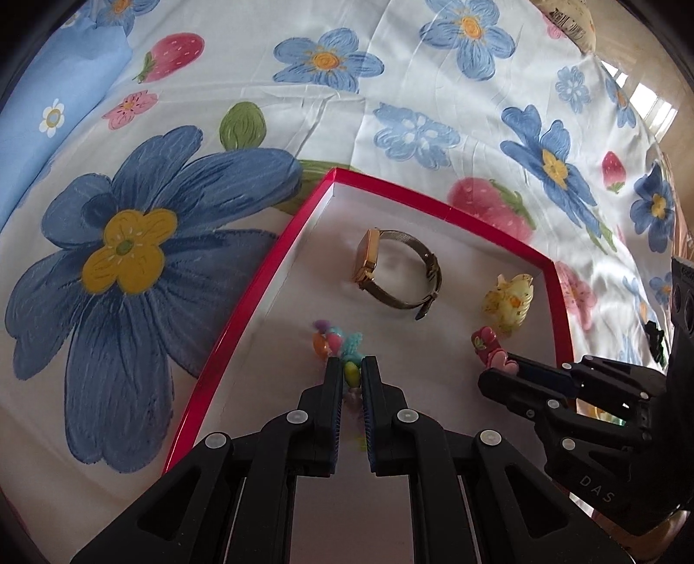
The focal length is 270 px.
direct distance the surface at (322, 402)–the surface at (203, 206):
6 inches
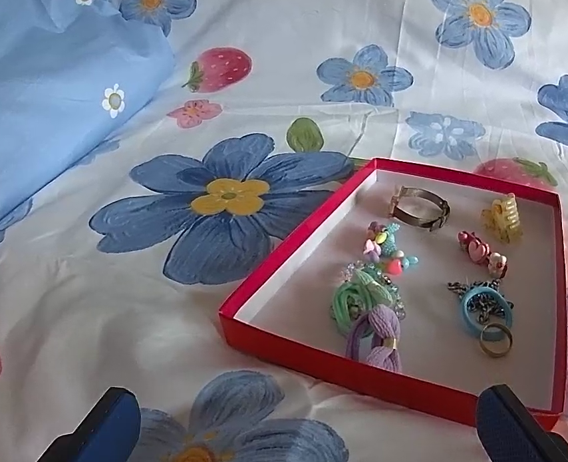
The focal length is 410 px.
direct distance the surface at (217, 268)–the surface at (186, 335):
3 inches
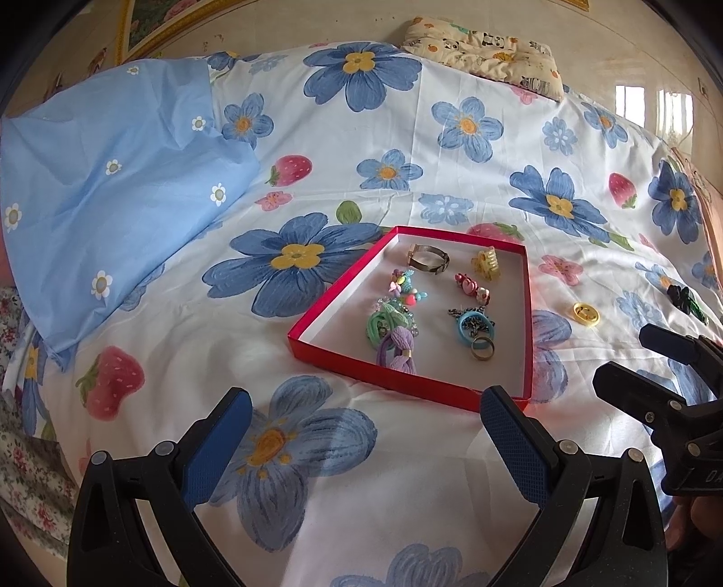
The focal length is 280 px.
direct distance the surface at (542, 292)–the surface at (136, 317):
22 inches
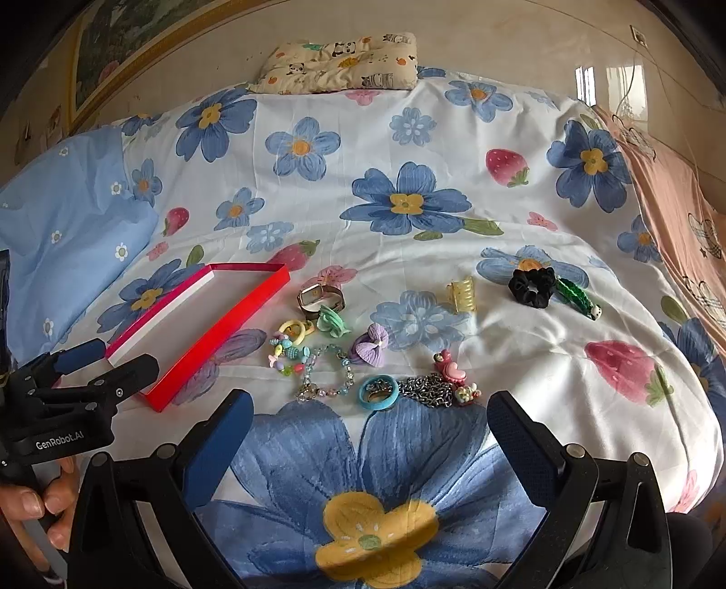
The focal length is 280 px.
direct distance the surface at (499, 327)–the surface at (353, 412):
7 inches
